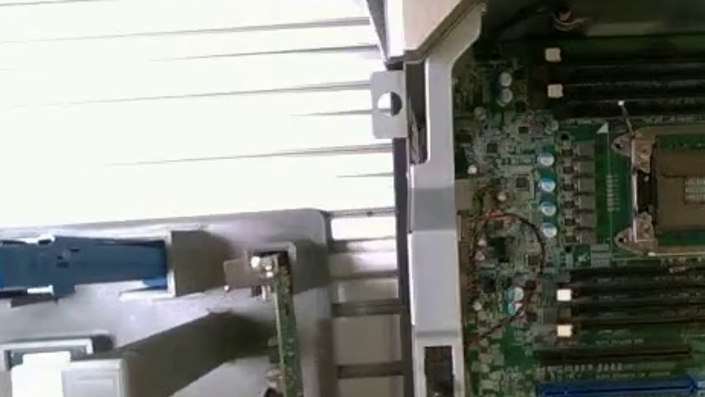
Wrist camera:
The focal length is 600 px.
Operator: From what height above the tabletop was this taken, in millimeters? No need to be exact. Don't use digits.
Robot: three hundred seventy-four millimetres
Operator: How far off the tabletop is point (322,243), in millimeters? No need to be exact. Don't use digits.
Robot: zero millimetres
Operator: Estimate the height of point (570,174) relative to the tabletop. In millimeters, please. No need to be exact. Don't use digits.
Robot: sixteen millimetres
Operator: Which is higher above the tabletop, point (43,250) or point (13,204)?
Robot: point (43,250)
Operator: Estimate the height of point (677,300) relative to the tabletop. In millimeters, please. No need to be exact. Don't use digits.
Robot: seventeen millimetres
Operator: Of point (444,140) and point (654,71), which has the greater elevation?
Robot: point (444,140)
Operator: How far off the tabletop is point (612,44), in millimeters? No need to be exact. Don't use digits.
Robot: sixteen millimetres
